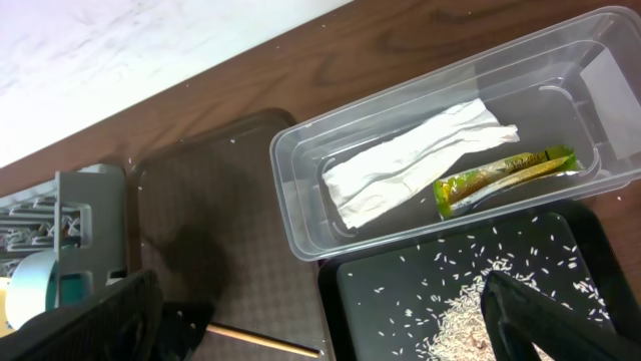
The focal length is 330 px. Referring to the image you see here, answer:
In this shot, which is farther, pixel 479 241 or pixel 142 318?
pixel 479 241

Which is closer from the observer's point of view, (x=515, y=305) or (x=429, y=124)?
(x=515, y=305)

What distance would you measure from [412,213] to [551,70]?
0.20 metres

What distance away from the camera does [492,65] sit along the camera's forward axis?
31.4 cm

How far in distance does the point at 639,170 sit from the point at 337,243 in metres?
0.28

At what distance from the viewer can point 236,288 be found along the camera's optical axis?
1.414 ft

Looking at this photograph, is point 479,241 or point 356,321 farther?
point 356,321

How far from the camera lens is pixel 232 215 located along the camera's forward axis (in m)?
0.45

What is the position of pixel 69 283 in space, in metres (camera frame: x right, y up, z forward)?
(-0.328, -0.138, 0.426)

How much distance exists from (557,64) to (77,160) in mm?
729

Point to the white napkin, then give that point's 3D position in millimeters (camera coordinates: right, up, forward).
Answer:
[411, 159], at (106, 21, 367)

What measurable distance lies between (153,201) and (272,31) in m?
0.32

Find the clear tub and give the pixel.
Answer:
(299, 191)

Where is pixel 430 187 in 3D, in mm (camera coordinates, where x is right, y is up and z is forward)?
(125, -9, 360)

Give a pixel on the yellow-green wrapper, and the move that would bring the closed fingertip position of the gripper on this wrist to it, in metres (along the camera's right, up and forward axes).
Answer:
(501, 175), offset (0.185, 0.038, 0.231)

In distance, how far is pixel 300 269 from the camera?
40.5cm

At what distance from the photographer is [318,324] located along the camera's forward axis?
38.6 centimetres

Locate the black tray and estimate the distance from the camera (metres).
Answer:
(381, 291), 0.369 metres

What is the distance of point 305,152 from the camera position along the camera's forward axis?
38.8 cm

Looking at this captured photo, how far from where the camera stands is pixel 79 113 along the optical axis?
54.9 cm

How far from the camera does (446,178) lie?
0.35 meters
